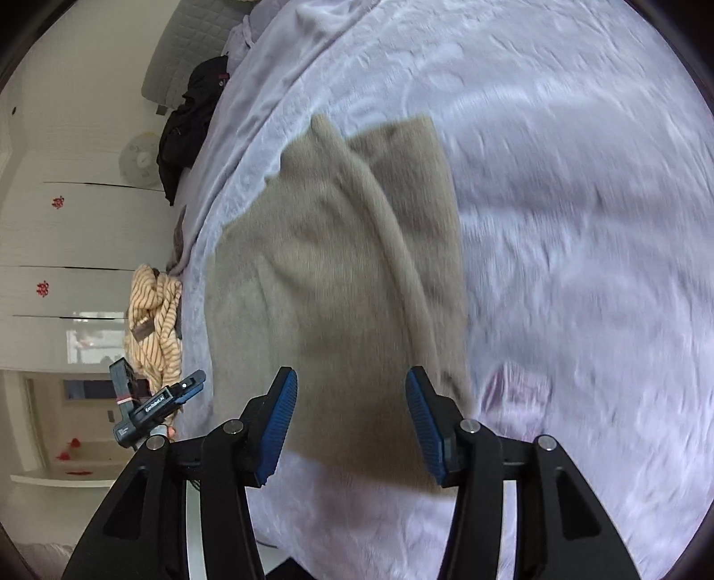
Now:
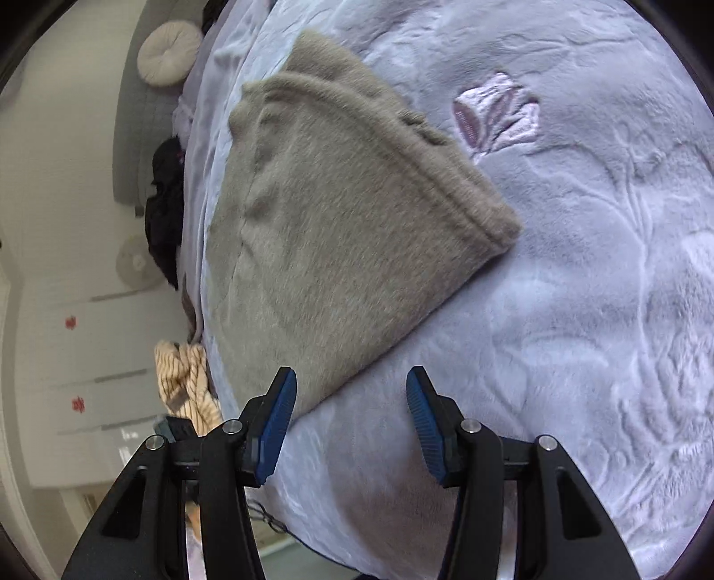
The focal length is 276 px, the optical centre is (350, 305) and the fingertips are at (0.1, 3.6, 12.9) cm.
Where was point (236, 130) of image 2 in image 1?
[290, 167]
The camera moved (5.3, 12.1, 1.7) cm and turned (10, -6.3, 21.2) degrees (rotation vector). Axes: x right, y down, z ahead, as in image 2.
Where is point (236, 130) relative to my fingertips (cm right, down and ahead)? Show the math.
Match in image 1: (290, 167)
Lens distortion: too large to triangulate
Depth by eye: about 22.4 cm
Right of the camera: about -11.8 cm
Down from the camera: about -18.1 cm
From the fingertips = (right, down, depth) - fingertips = (-11.8, -18.1, 22.4) - (0.1, 3.6, 12.9) = (-11.9, -21.7, 9.5) cm
Between the fingers? no
